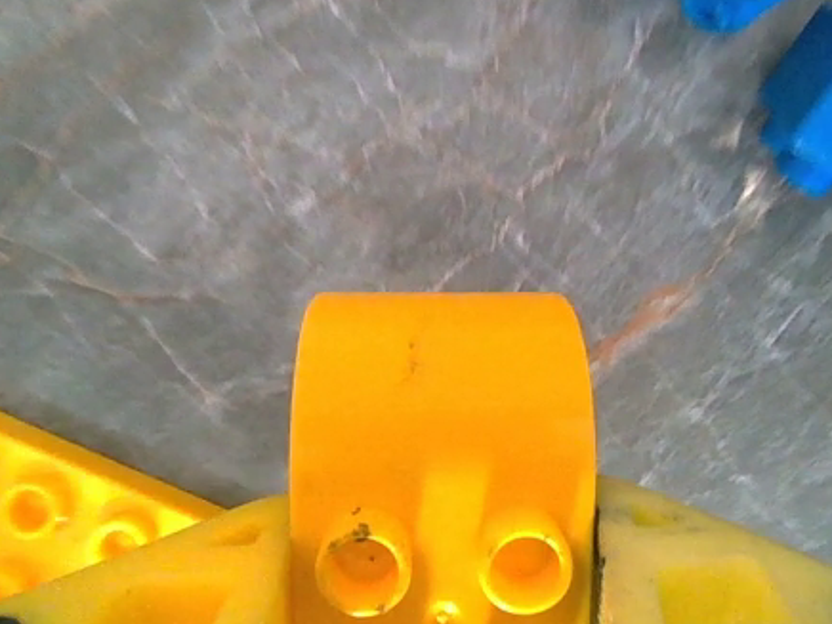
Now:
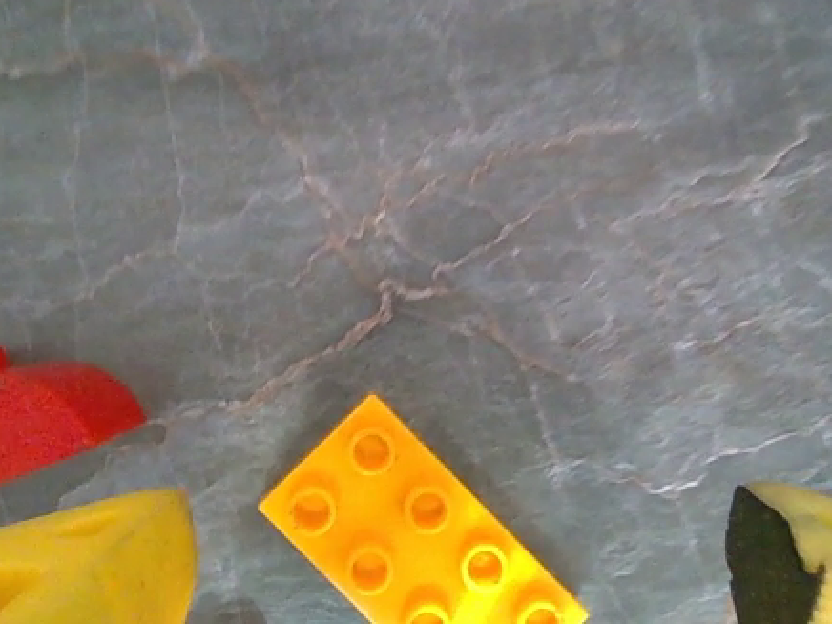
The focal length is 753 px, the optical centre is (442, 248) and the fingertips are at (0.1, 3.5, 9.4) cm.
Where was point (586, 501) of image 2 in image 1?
[257, 424]
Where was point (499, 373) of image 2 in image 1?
[100, 321]
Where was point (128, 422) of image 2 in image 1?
out of view
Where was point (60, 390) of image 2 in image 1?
out of view
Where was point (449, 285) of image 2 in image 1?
[6, 247]
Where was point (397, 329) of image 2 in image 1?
out of view
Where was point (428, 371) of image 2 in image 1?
[21, 350]
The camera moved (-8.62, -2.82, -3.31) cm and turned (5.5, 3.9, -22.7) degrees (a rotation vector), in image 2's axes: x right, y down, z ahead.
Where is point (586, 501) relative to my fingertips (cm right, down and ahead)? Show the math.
In image 1: (257, 424)
Lens distortion: small
Corrected for the turn = (257, 424) rotated by (-5.5, -3.9, 22.7) degrees = (127, 405)
Parallax in x = 127 - 586 = -459 px
Pixels from centre = 127 - 442 = -315 px
Depth = (focal length · move right - pixels from centre · move ahead) / parallax = (753 · (-8.62) - (-315) · (-3.31)) / (-459) = (-6490.86 - 1042.65) / (-459) = -7533.51 / (-459) = 16.4 cm
Right of the camera = (x - centre x) · depth / focal length = (586 - 442) · 16.4 / 753 = 3.1 cm
Down from the camera = (y - centre y) · depth / focal length = (501 - 248) · 16.4 / 753 = 5.5 cm
From the fingertips = (right, down, depth) - fingertips = (3.1, 5.5, 16.4) - (0.1, 3.5, 9.4) = (3.0, 2.0, 7.0) cm
Between the fingers? no
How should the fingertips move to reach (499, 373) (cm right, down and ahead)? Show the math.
In image 1: (100, 321)
Lens distortion: small
Corrected for the turn = (100, 321) rotated by (-5.5, -3.9, 22.7) degrees = (19, 242)
Parallax in x = 19 - 499 = -480 px
Pixels from centre = 19 - 442 = -423 px
Depth = (focal length · move right - pixels from centre · move ahead) / parallax = (753 · (-8.62) - (-423) · (-3.31)) / (-480) = (-6490.86 - 1400.13) / (-480) = -7890.99 / (-480) = 16.4 cm
Right of the camera = (x - centre x) · depth / focal length = (499 - 442) · 16.4 / 753 = 1.2 cm
Down from the camera = (y - centre y) · depth / focal length = (373 - 248) · 16.4 / 753 = 2.7 cm
From the fingertips = (right, down, depth) - fingertips = (1.2, 2.7, 16.4) - (0.1, 3.5, 9.4) = (1.1, -0.8, 7.0) cm
Between the fingers? no
